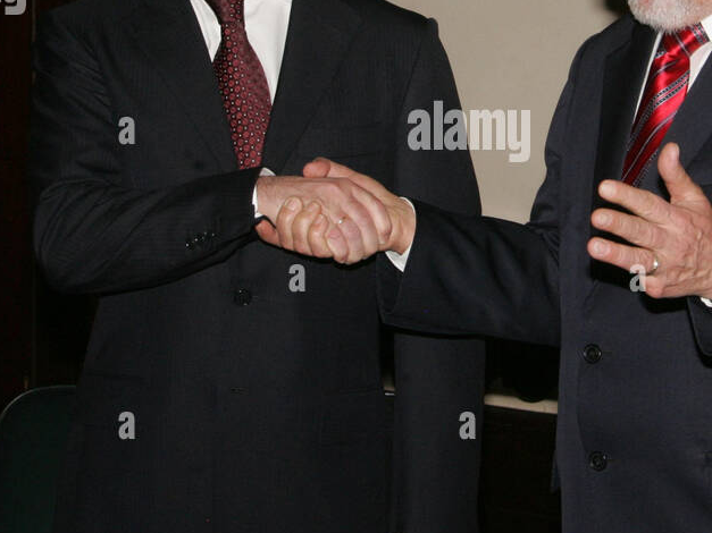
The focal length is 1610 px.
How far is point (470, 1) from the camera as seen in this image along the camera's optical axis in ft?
14.7

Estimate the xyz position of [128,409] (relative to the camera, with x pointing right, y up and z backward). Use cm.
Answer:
(-35, -22, -253)

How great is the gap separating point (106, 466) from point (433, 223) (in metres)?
0.63

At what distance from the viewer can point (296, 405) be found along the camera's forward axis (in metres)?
2.52

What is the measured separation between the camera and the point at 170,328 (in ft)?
8.32

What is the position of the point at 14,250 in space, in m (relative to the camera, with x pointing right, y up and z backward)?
(-1.04, 0.05, -4.99)

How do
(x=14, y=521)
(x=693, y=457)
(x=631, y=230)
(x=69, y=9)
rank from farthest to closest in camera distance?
(x=14, y=521), (x=69, y=9), (x=693, y=457), (x=631, y=230)

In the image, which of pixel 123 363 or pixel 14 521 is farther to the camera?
pixel 14 521

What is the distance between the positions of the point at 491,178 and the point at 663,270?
8.83 feet

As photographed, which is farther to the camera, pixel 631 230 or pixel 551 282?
pixel 551 282

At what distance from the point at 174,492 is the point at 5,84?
2707 millimetres

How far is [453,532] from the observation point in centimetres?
256

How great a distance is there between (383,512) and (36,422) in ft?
3.79

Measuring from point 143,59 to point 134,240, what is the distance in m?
0.33

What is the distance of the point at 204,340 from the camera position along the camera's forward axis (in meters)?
2.52

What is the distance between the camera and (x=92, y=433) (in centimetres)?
256

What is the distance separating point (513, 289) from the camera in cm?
248

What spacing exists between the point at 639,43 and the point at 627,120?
16cm

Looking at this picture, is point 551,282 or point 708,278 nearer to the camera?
point 708,278

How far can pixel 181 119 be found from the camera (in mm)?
2554

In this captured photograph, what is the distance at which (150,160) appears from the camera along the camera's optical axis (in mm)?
2563

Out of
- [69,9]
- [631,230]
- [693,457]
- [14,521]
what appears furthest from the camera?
[14,521]

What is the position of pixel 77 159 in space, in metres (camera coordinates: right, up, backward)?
(-0.44, 0.17, -2.57)
